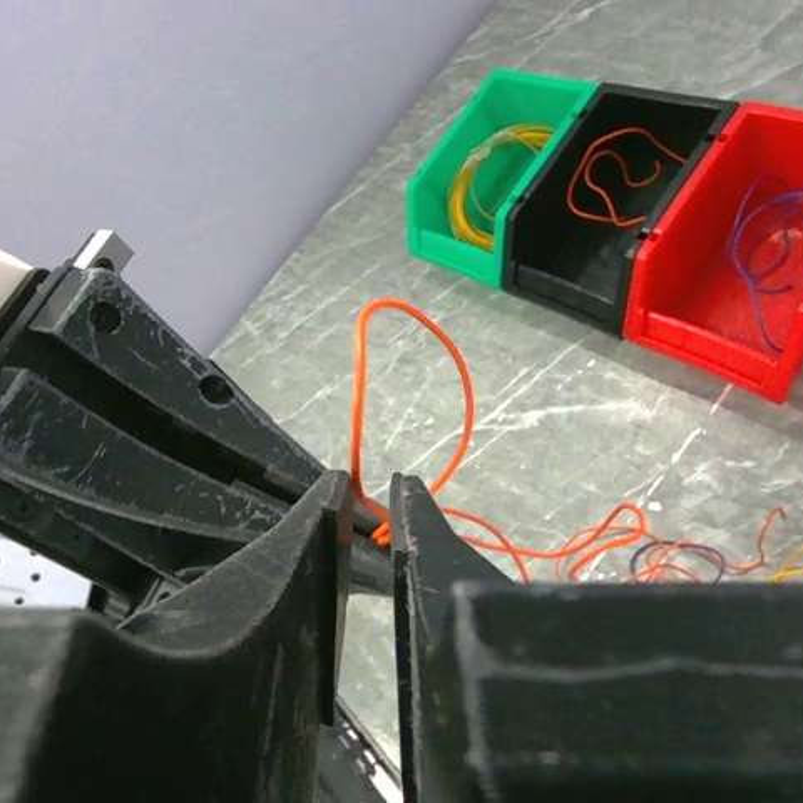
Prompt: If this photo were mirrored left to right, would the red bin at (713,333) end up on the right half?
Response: no

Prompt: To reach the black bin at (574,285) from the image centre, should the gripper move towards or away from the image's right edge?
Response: towards

